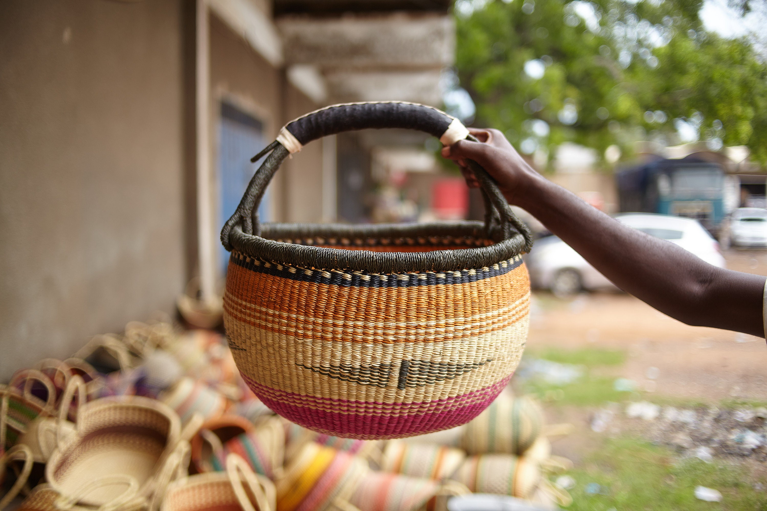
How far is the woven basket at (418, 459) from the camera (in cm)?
200.6
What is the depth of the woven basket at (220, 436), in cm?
204.5
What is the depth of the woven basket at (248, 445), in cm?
191.0
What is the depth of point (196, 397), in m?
2.246
